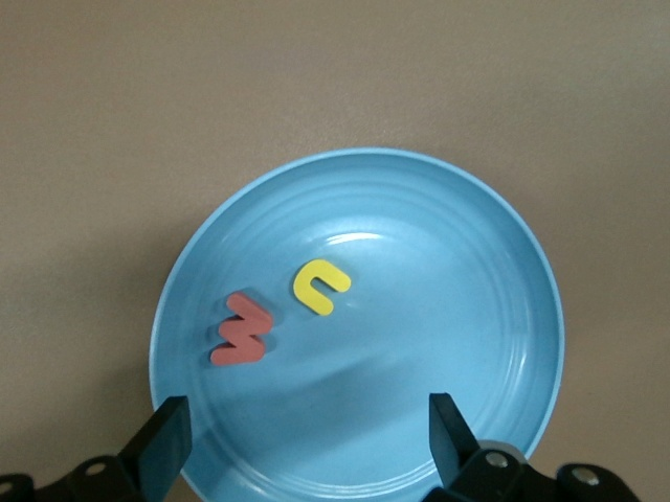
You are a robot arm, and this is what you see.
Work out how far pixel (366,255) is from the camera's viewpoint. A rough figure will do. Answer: Looks like 20 cm.
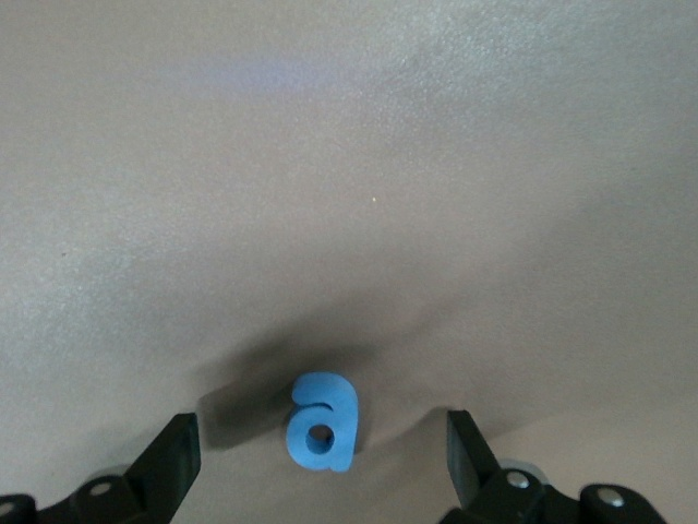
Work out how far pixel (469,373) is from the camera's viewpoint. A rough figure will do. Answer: Looks like 15 cm.
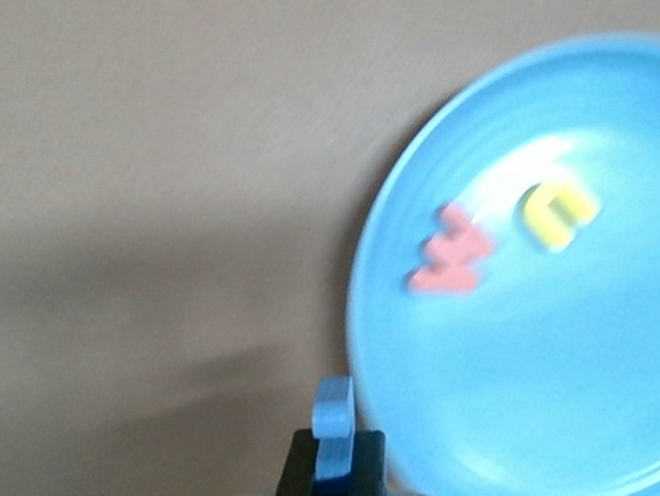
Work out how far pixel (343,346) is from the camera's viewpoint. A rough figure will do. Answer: Looks like 24 cm.
